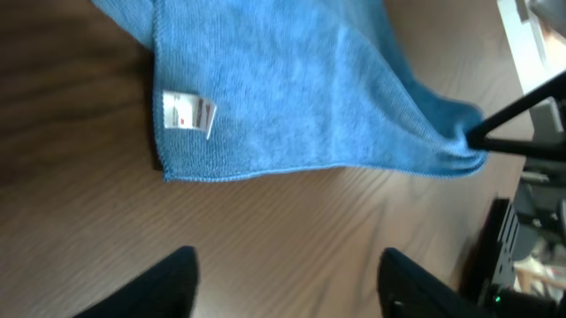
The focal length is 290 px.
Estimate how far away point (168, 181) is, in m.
0.168
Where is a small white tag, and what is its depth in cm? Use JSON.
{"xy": [189, 110], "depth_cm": 16.8}
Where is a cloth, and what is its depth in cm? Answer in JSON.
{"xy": [295, 63], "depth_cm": 23.0}
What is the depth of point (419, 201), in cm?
34.0
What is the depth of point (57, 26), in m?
0.144
